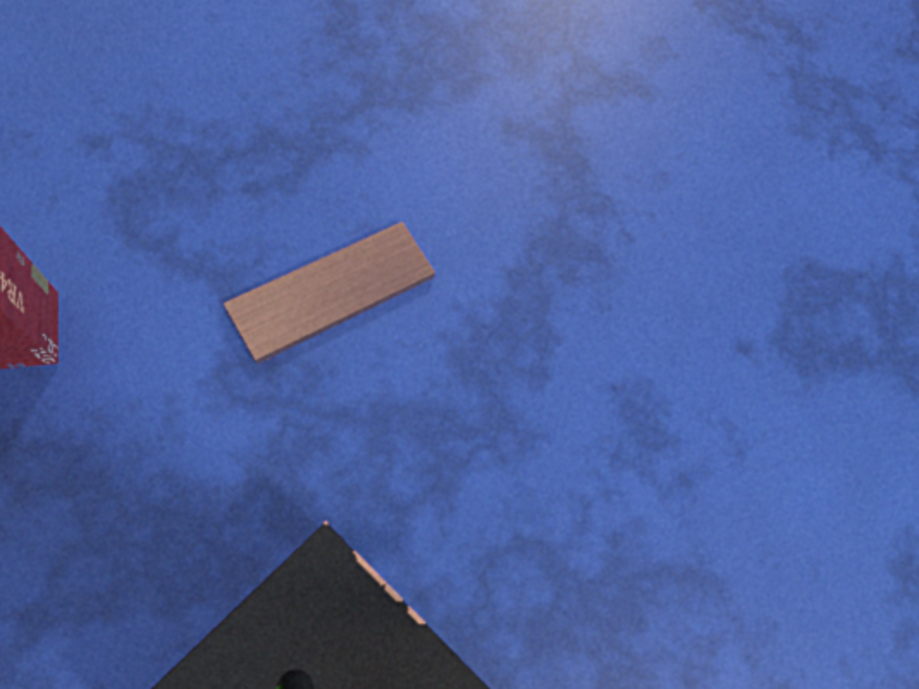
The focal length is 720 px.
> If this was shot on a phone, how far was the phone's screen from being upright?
66°
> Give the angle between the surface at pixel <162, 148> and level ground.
0°
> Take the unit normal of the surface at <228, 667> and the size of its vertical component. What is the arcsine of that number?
90°
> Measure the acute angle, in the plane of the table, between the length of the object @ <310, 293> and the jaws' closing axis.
30°
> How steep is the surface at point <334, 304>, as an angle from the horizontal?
0°
